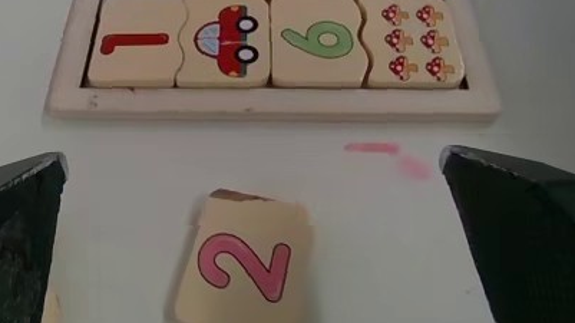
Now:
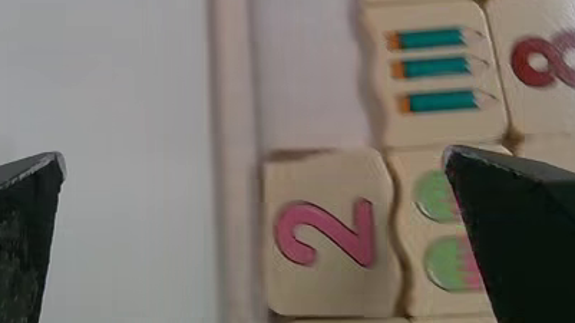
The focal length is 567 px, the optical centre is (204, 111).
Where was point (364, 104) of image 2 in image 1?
out of view
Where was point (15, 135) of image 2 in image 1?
out of view
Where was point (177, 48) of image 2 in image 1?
out of view
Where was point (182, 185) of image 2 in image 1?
out of view
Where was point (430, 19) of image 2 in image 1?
out of view
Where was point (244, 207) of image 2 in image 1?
out of view
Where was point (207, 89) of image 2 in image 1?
out of view
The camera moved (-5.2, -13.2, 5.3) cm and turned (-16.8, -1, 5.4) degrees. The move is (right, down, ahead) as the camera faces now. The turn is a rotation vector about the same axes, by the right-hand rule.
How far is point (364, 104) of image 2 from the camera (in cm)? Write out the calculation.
Same point in image 1: out of view, so can't triangulate
Estimated depth: about 13.1 cm
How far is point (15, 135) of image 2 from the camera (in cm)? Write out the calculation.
Same point in image 1: out of view, so can't triangulate
Estimated depth: about 13.9 cm
